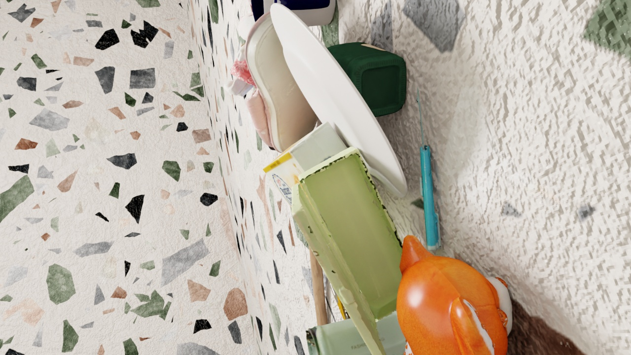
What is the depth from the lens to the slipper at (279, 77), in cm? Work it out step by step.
Edge pixels: (250, 30), (299, 140)
Physical span across the line of sight ≈ 17.2 cm
Span in the image = √((299 − 250)² + (140 − 30)²) = 120 px
Focal length ≈ 450 px
Distance from the camera = focal length × physical span ÷ span in the image = 450 × 17.2 ÷ 120 = 64.5 cm
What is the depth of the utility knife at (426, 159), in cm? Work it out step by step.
Edge pixels: (418, 89), (433, 251)
Physical span across the line of sight ≈ 15.7 cm
Span in the image = √((433 − 418)² + (251 − 89)²) = 163 px
Distance from the camera = focal length × physical span ÷ span in the image = 450 × 15.7 ÷ 163 = 43.3 cm
